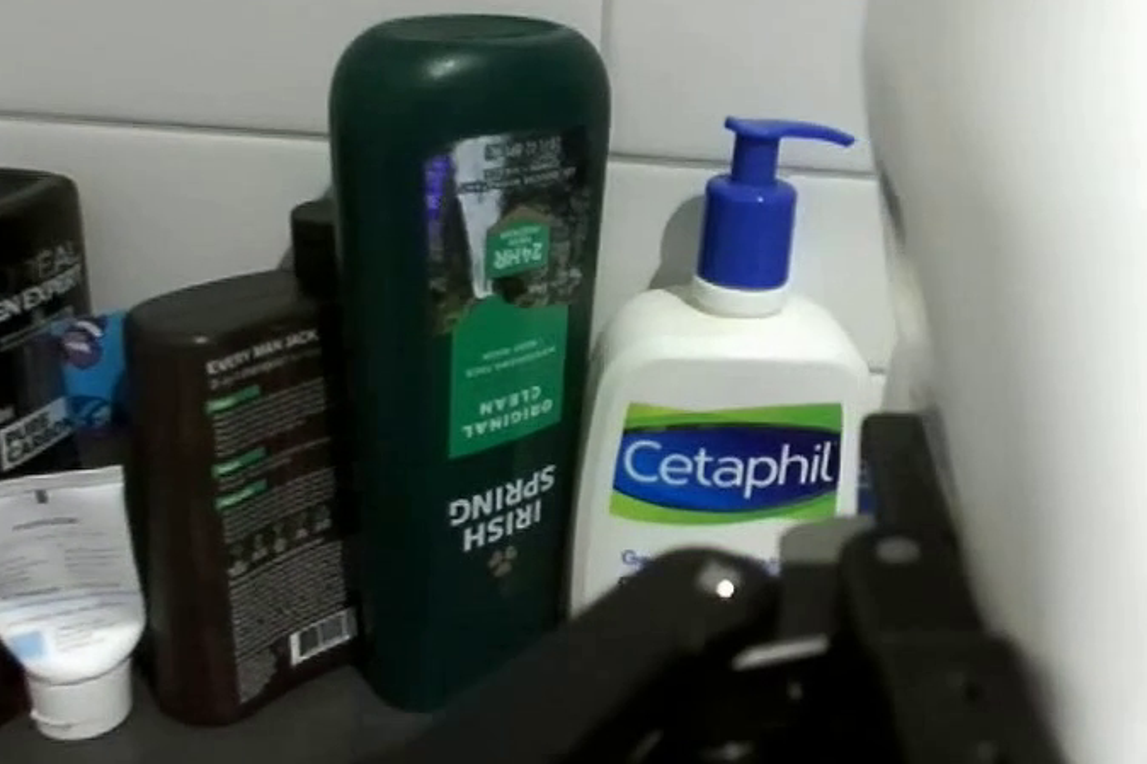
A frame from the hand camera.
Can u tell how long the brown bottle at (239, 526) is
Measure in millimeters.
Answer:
Around 144 millimetres long.
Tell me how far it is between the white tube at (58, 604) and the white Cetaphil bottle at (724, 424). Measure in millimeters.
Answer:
About 215 millimetres apart.
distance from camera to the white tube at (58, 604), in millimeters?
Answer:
It's 391 millimetres away.
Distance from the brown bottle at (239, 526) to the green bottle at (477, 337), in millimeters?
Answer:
Best guess: 98 millimetres.
